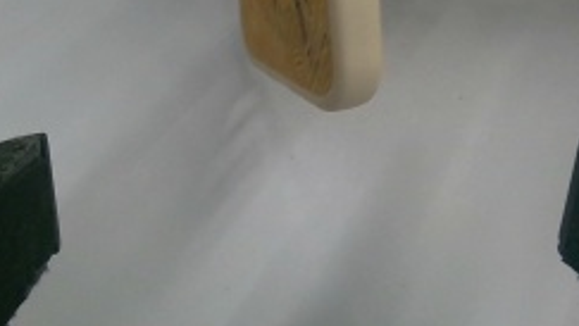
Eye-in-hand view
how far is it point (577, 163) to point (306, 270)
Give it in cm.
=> 9.7 cm
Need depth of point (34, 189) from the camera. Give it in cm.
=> 7.8 cm
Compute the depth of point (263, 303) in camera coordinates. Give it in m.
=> 0.163 m
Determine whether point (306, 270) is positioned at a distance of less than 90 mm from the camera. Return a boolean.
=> false
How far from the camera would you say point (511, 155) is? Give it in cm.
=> 19.9 cm
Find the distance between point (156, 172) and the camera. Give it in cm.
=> 18.2 cm
